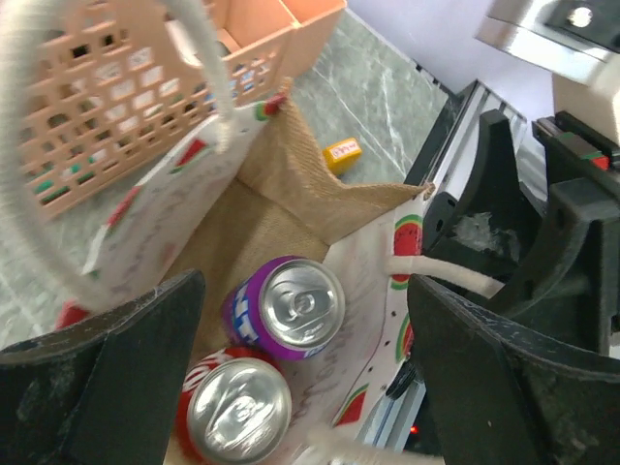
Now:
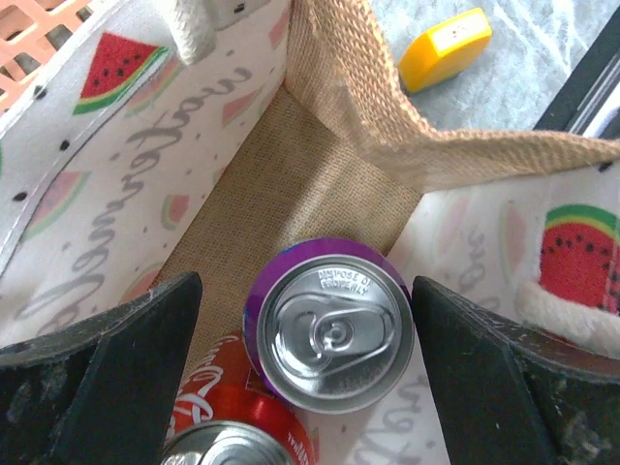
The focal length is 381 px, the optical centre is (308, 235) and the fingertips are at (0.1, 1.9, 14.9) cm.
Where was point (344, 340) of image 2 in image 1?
[307, 307]
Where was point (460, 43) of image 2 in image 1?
[345, 155]
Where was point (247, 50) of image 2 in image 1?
[234, 151]
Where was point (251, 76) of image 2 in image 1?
[230, 166]
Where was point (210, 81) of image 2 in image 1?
[211, 166]
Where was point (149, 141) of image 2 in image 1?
[174, 199]
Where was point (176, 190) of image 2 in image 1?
[170, 237]
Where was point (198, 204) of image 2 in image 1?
[177, 252]
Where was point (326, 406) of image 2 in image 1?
[299, 348]
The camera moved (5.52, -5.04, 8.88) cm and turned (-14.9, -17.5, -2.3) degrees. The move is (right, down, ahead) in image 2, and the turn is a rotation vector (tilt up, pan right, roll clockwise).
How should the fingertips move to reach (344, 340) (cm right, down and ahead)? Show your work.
Match in image 1: (307, 307)
Lens distortion: small
Without the rotation = (307, 307) rotated by (14.9, 17.5, 2.3) degrees = (426, 210)
Shift in y = 210 - 340 = -130 px
Pixels from centre = 210 - 235 = -25 px
Depth = (focal length · move down - pixels from centre · move ahead) / shift = (381 · (-5.04) - (-25) · 8.88) / (-130) = (-1920.24 - (-222)) / (-130) = -1698.24 / (-130) = 13.1 cm
Right of the camera = (x - centre x) · depth / focal length = (344 - 308) · 13.1 / 381 = 1.2 cm
Down from the camera = (y - centre y) · depth / focal length = (340 - 235) · 13.1 / 381 = 3.6 cm
Offset = (right, down, depth) - fingertips = (1.2, 3.6, 13.1) - (0.1, 1.9, 14.9) = (1.1, 1.7, -1.8) cm
Is that point where the fingertips would close? maybe
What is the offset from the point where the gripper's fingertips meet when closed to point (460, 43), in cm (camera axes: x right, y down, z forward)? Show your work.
Match in image 1: (345, 155)
Lens distortion: small, but the point shifts too little to triangulate reliably
Depth by eye ≈ 19.8 cm
Right of the camera ≈ 8.0 cm
Down from the camera ≈ -10.1 cm
Offset = (right, down, depth) - fingertips = (8.0, -10.1, 19.8) - (0.1, 1.9, 14.9) = (7.9, -12.0, 4.9) cm
Is that point where the fingertips would close? no
